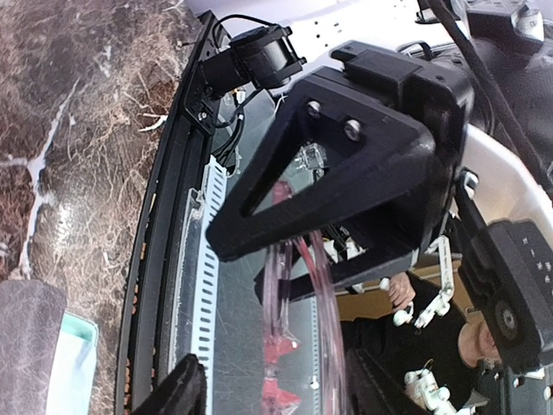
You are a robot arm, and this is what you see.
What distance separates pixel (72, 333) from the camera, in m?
0.168m.
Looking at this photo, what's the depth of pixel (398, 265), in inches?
5.2in.
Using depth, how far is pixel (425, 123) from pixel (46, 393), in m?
0.189m.
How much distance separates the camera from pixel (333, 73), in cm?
11.3cm.
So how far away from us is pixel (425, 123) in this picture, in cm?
9.6cm.
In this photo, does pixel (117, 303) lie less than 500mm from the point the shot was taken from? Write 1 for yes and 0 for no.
1
